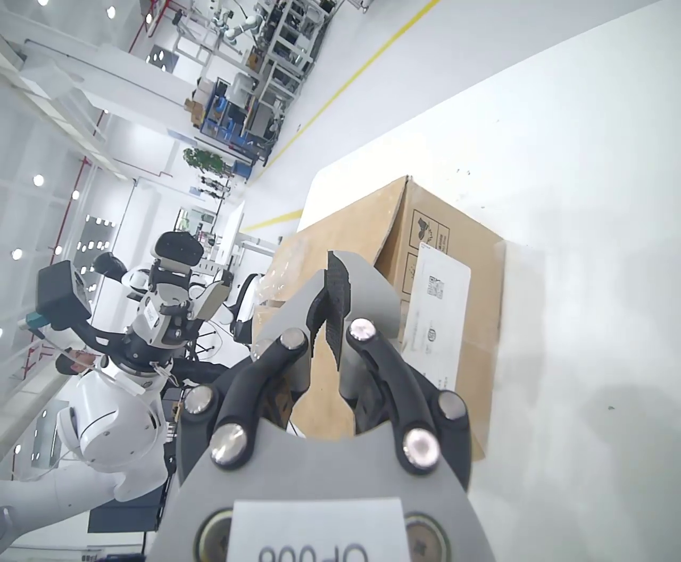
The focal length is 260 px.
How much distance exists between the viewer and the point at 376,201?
227 millimetres

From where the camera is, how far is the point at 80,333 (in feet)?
0.809

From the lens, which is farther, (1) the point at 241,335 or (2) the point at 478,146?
(1) the point at 241,335

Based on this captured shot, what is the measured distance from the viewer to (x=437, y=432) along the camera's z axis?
63 mm

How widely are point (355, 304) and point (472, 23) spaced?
1.974 m

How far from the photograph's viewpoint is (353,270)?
0.350 feet

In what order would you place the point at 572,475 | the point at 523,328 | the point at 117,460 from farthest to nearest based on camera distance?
the point at 117,460, the point at 523,328, the point at 572,475

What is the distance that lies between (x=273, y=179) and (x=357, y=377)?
4560mm

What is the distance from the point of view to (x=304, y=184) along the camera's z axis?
9.372ft

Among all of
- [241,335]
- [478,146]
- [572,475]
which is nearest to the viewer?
[572,475]

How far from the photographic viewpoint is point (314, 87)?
3616mm

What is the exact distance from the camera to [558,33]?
843mm

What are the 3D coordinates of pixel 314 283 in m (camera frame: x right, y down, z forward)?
(-0.006, 0.004, 0.117)

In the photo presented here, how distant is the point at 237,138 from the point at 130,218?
3.457 metres

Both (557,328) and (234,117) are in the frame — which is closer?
(557,328)

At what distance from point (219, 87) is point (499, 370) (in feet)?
19.218

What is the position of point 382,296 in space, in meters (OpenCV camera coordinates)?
(0.021, 0.008, 0.099)

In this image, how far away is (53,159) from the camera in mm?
4912

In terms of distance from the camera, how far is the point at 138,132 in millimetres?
5694

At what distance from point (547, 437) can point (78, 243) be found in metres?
8.214

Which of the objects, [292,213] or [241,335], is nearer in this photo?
[241,335]

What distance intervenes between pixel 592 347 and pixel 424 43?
7.102 ft

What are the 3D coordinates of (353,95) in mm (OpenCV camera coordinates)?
(245, -1705, 2355)
